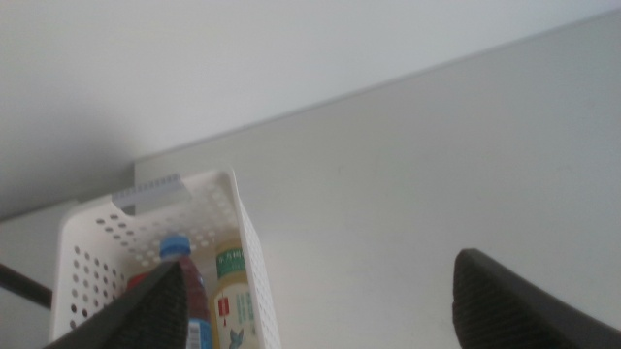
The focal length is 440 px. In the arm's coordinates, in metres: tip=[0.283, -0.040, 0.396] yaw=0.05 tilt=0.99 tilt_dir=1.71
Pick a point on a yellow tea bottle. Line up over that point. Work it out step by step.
Yellow tea bottle: at (233, 305)
Spot straight below the gripper: below the picture
Gap right in the picture ≈ -0.131 m
Gap up in the picture ≈ 0.107 m
Picture right, in the arm's axes = (cos(yaw), sin(yaw)) = (cos(0.05), sin(0.05)) = (0.999, 0.050)
Picture up, in the arm's axes = (-sin(yaw), cos(yaw)) = (-0.050, 0.999)
Move = gap right · picture right + gap up · picture up = -0.131 · (0.999, 0.050) + 0.107 · (-0.050, 0.999) = (-0.136, 0.100) m
New position = tip + move = (0.283, -0.040) + (-0.136, 0.100) = (0.147, 0.060) m
Length of the move = √((-0.136)² + 0.100²) = 0.169 m
Lined up before the move (within 0.02 m)? 0.169 ≥ 0.02, so no
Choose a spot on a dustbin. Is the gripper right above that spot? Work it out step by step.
Dustbin: at (246, 241)
Spot straight below the gripper: below the picture
Gap right in the picture ≈ -0.097 m
Gap up in the picture ≈ 0.138 m
Picture right, in the arm's axes = (cos(yaw), sin(yaw)) = (cos(0.05), sin(0.05)) = (0.999, 0.050)
Picture up, in the arm's axes = (-sin(yaw), cos(yaw)) = (-0.050, 0.999)
Move = gap right · picture right + gap up · picture up = -0.097 · (0.999, 0.050) + 0.138 · (-0.050, 0.999) = (-0.104, 0.133) m
New position = tip + move = (0.283, -0.040) + (-0.104, 0.133) = (0.179, 0.093) m
Length of the move = √((-0.104)² + 0.133²) = 0.169 m
Lined up (within 0.02 m)? 0.169 ≥ 0.02, so no
